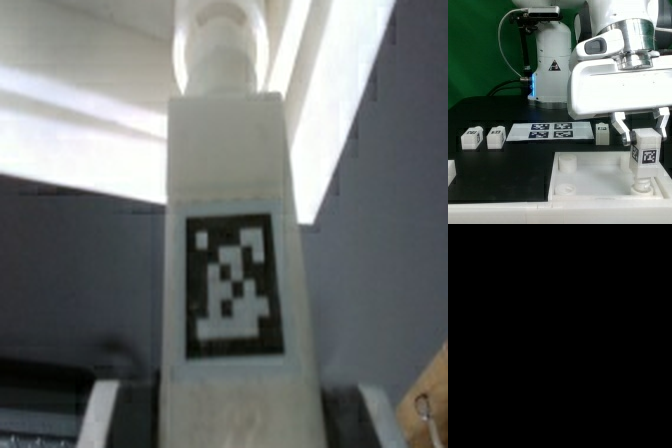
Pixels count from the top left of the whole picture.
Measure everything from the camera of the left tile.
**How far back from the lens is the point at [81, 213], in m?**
0.204 m

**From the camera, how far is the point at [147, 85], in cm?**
14.3 cm

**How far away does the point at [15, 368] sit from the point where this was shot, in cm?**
27.6 cm

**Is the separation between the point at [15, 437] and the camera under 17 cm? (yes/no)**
no

